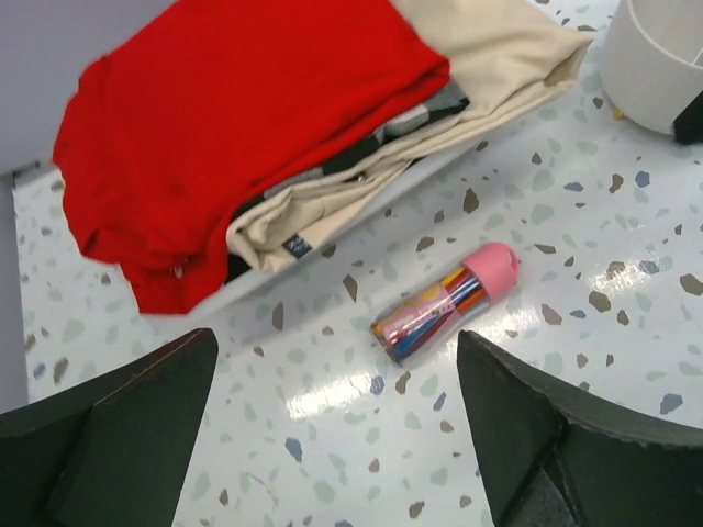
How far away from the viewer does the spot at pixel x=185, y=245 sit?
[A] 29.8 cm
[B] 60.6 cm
[A]
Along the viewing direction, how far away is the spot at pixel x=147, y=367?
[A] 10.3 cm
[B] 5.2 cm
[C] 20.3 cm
[A]
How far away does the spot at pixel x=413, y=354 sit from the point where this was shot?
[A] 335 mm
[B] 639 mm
[A]
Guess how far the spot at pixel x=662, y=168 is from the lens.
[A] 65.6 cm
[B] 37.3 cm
[B]
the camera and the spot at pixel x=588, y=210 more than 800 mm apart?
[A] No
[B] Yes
[A]
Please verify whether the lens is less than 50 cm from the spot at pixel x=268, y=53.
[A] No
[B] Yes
[B]
